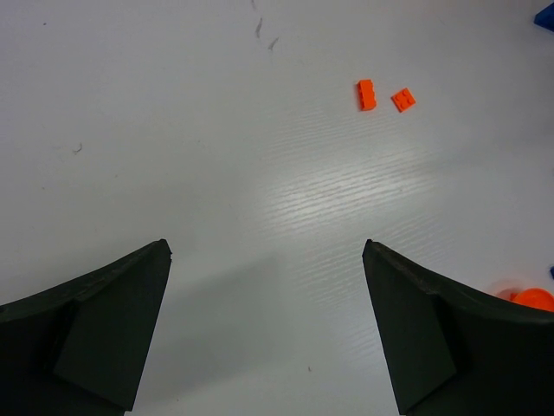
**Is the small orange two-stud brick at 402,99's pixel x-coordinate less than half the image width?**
no

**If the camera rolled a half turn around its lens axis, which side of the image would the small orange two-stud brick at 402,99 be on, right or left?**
left

